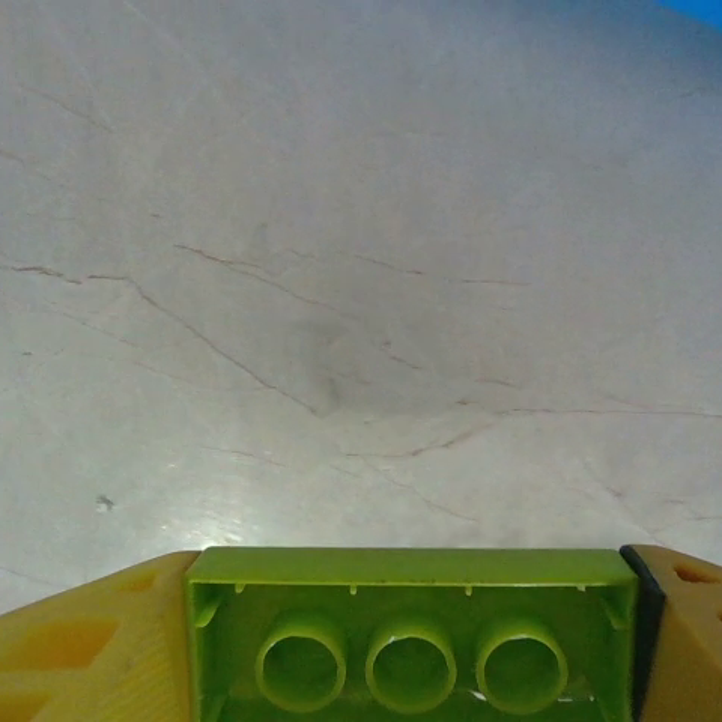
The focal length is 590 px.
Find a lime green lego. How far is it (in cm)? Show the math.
Pixel: (330, 635)
Endpoints: (188, 634), (632, 634)
Apparent size = 632 − 188 = 444 px
Real size ≈ 6.1 cm
Depth = focal length × real size / apparent size = 590 × 6.1 / 444 = 8.1 cm
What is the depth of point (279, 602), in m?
0.08
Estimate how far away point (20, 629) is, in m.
0.07
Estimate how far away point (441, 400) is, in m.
0.15
